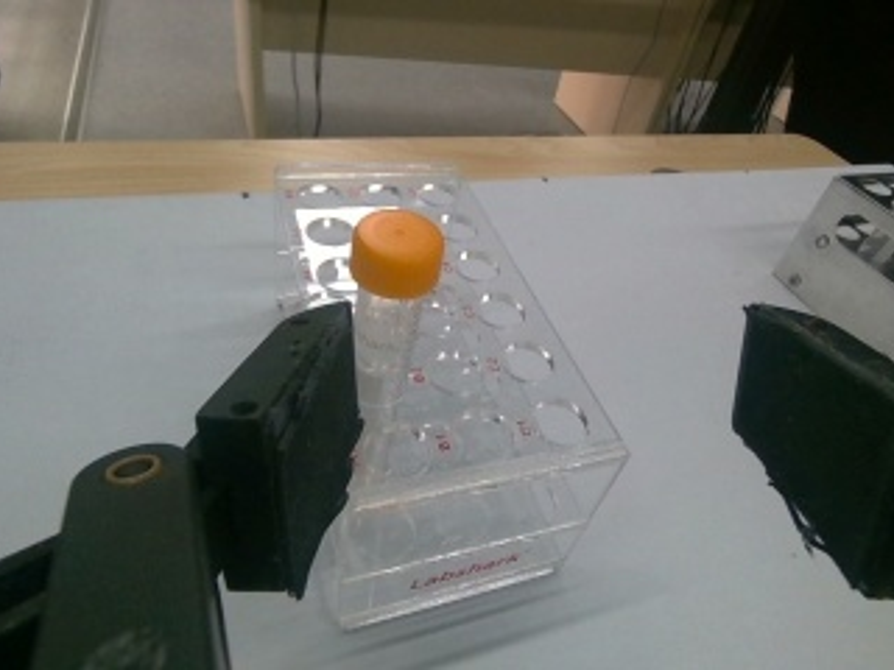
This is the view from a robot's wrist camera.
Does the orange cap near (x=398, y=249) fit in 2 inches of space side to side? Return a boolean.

true

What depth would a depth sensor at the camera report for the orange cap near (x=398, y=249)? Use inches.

5.3

